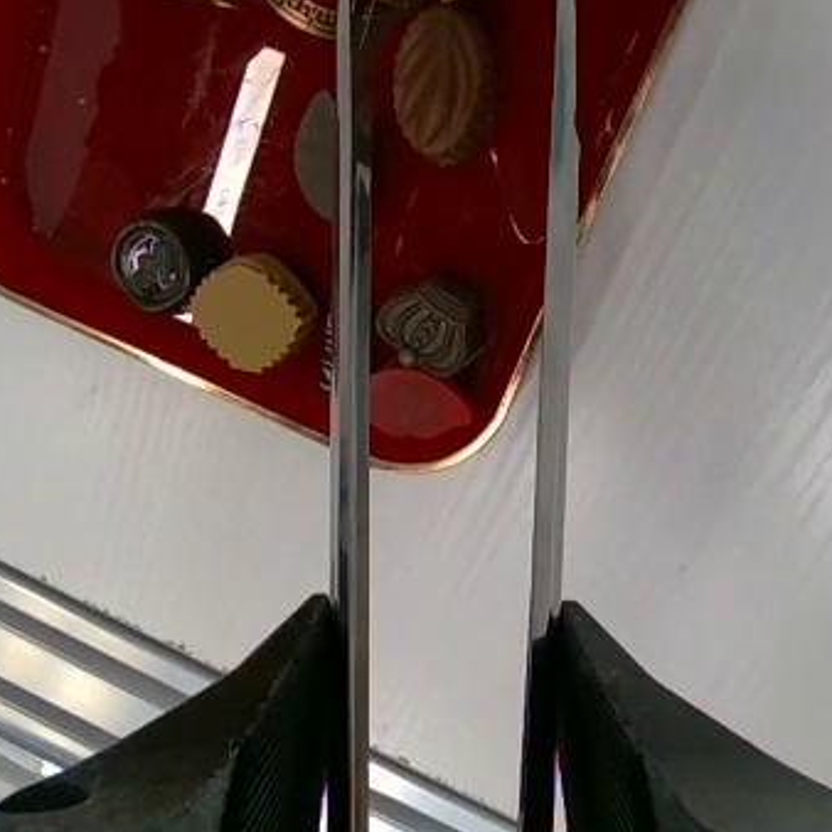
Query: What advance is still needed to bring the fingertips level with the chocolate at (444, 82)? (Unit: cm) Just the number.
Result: 13.6
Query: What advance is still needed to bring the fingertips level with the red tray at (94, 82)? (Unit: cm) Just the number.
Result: 16.6
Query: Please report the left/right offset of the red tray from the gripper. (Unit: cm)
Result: 9.5 to the left
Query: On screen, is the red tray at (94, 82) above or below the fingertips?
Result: above
